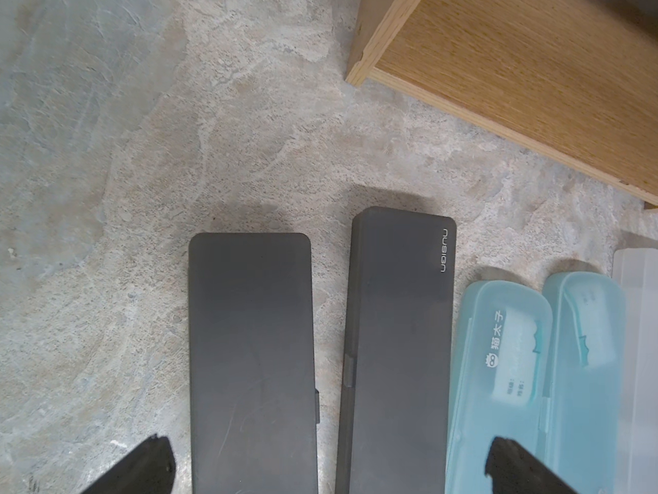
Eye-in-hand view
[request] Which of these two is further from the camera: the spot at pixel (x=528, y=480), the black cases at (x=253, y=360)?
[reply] The black cases at (x=253, y=360), I'd say.
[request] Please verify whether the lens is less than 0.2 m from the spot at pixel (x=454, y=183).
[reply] No
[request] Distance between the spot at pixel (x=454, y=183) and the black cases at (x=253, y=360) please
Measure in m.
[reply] My estimate is 0.19 m.
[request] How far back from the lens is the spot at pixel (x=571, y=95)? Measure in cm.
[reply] Its depth is about 27 cm.
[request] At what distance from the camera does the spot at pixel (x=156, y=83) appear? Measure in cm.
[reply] About 20 cm.
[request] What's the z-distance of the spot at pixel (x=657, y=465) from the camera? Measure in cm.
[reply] Roughly 31 cm from the viewpoint.
